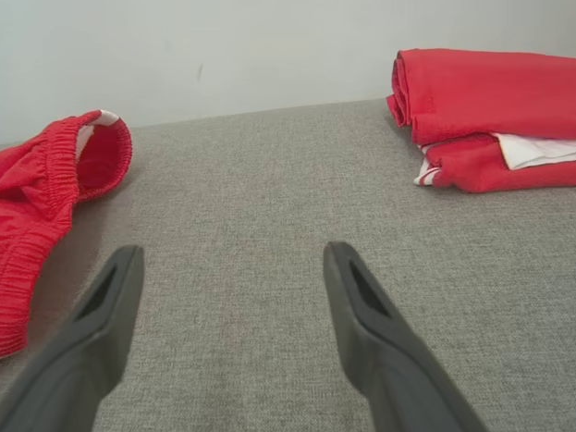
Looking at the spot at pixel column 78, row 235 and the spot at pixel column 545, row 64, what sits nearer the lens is the spot at pixel column 78, row 235.
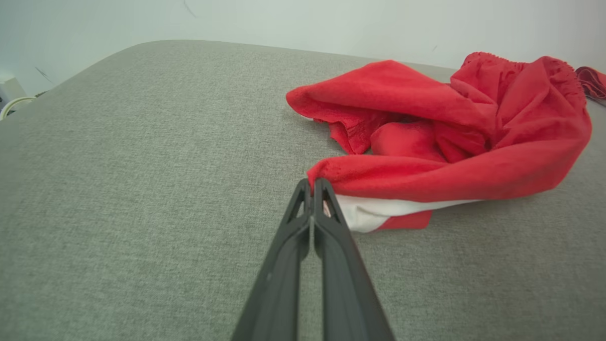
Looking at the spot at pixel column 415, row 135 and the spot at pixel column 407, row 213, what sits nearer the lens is the spot at pixel column 407, row 213.
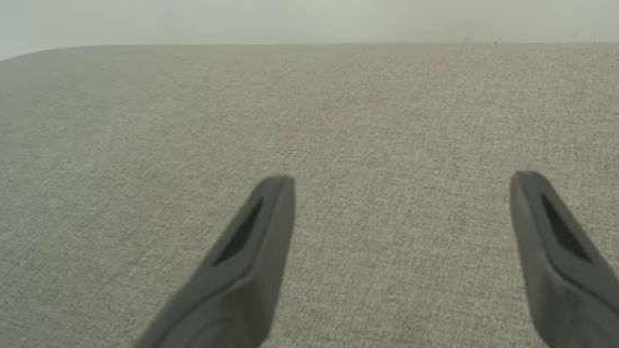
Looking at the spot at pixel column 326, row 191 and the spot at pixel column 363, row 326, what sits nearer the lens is the spot at pixel column 363, row 326.
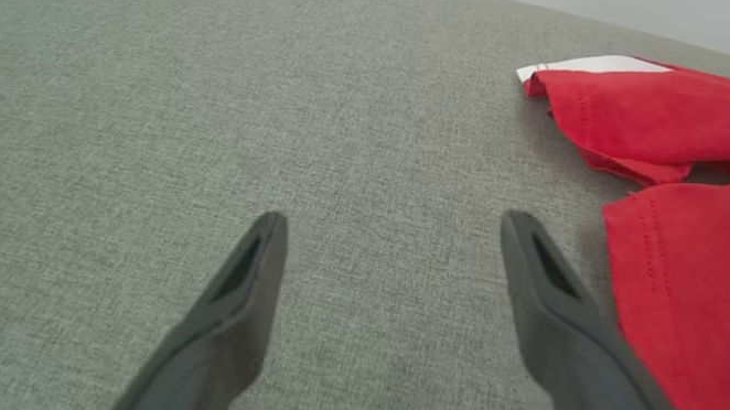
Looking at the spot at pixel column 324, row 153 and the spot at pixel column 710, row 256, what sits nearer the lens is the spot at pixel column 710, row 256.
